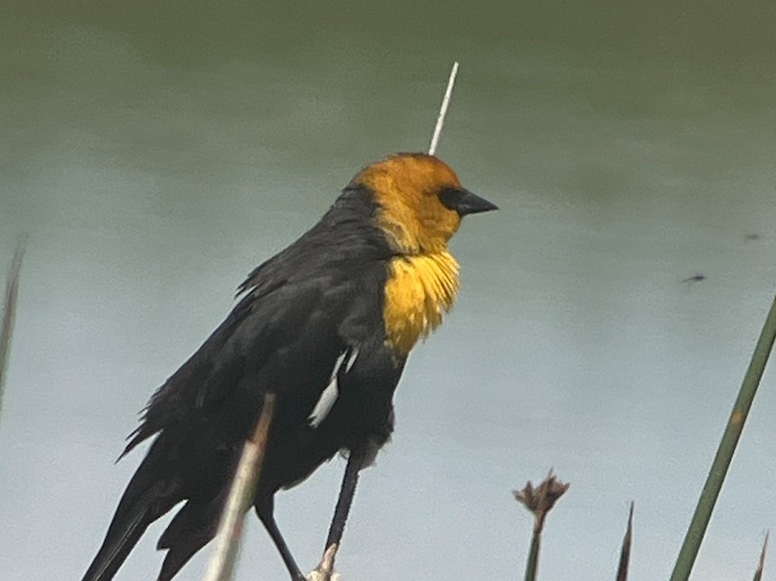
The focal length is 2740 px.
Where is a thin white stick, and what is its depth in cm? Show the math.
Position in the image: (443, 108)
Endpoints: (431, 151), (456, 62)
Size in the image = sqrt((456 - 431)**2 + (151 - 62)**2) = 92 px
Physical size ~ 3.1 cm
Depth = focal length * physical size / size in the image = 2740 * 3.1 / 92 = 92.3 cm
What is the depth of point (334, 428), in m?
1.26
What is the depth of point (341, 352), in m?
1.25
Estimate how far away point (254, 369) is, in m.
1.22
